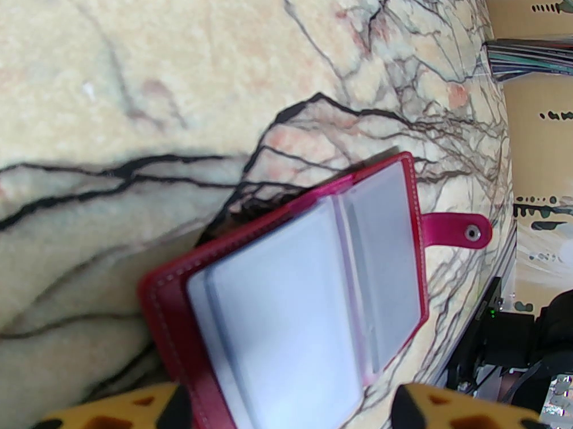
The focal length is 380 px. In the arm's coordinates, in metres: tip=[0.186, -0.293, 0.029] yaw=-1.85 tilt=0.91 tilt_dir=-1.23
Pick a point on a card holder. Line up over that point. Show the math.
Card holder: at (280, 304)
Spot straight below the gripper: (229, 372)
Error right in the picture ~ 0.021 m
Error up in the picture ~ 0.017 m
Picture right, in the arm's axes = (cos(yaw), sin(yaw)) = (cos(-1.85), sin(-1.85)) = (-0.276, -0.961)
Picture up, in the arm's axes = (-sin(yaw), cos(yaw)) = (0.961, -0.276)
Move = error right * picture right + error up * picture up = 0.021 * (-0.276, -0.961) + 0.017 * (0.961, -0.276) = (0.011, -0.025) m
Goal = tip + move = (0.186, -0.293) + (0.011, -0.025) = (0.197, -0.318) m
Distance to move = sqrt(0.011**2 + (-0.025)**2) = 0.027 m
Lined up already (within 0.02 m)? 0.027 >= 0.02, so no
